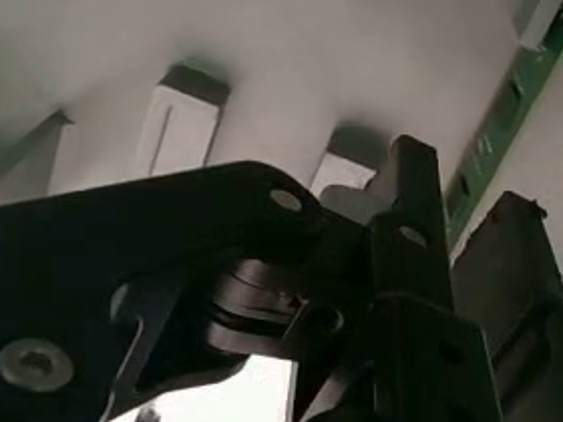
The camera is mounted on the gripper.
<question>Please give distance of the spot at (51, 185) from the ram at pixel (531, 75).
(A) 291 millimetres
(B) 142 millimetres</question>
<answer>B</answer>
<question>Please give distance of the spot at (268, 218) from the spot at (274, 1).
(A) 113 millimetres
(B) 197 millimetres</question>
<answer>A</answer>
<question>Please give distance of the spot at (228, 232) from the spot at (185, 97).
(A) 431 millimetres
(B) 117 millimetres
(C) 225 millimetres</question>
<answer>B</answer>
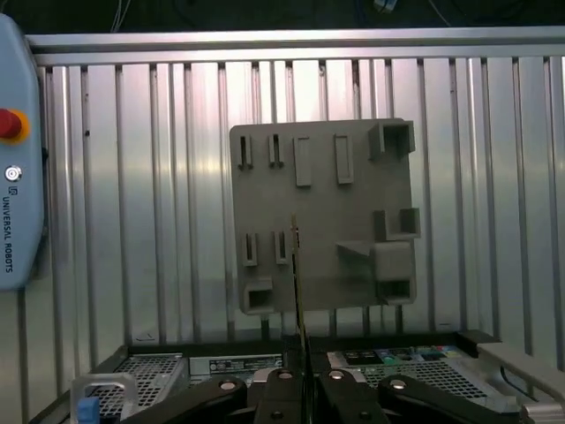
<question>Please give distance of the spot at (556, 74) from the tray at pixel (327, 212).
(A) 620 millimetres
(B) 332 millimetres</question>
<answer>B</answer>
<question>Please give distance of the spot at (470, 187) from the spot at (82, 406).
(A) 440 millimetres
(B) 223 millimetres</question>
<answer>A</answer>
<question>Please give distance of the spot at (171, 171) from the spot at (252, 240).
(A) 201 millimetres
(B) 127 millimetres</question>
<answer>B</answer>
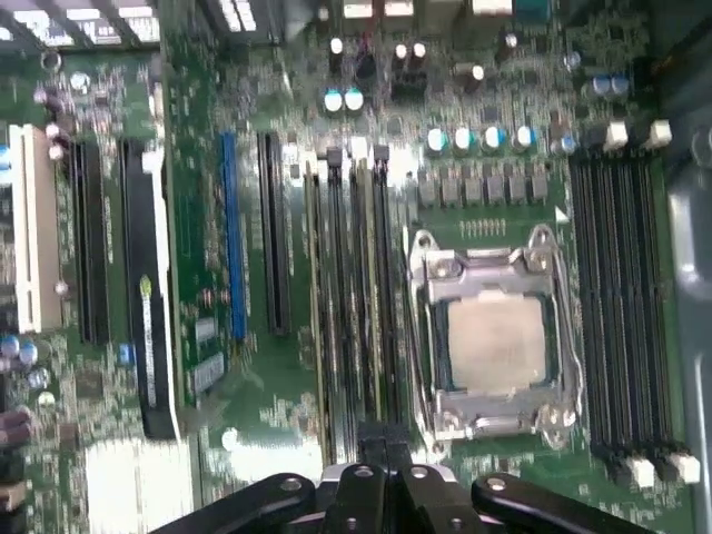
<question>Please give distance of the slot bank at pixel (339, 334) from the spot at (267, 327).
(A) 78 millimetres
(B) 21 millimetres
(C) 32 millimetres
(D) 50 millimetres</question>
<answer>C</answer>
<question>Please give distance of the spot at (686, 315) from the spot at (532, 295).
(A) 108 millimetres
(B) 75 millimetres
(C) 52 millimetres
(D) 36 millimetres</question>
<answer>B</answer>
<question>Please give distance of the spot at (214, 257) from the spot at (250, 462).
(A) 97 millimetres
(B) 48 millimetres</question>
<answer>A</answer>
